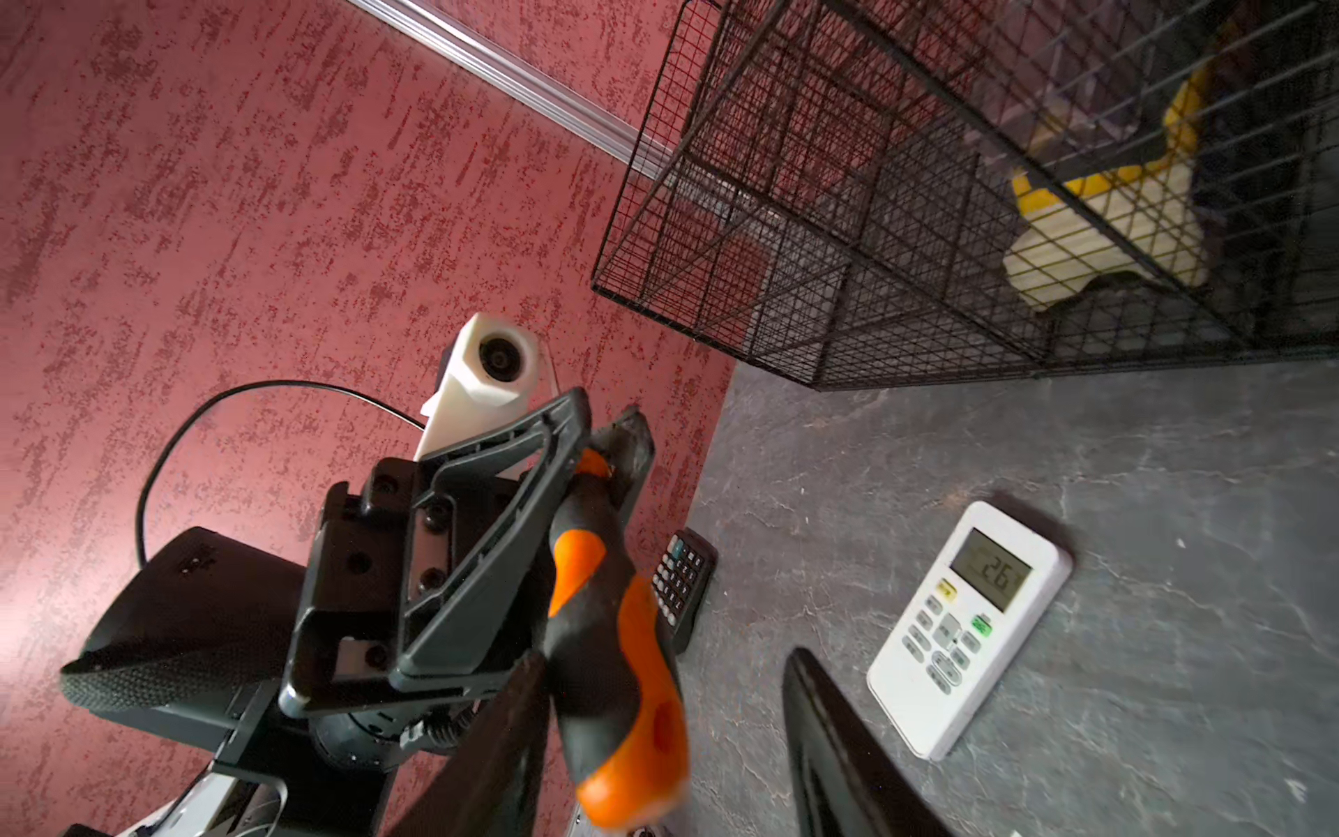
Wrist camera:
Suppose the orange-and-black screwdriver at (607, 635) slid a tiny bit right within the picture. Would its on-screen distance from the white remote control at (992, 582) grow?

no

Which side of the white remote control at (992, 582), left or right in the camera view, faces away from the orange-and-black screwdriver at (607, 635)?

right

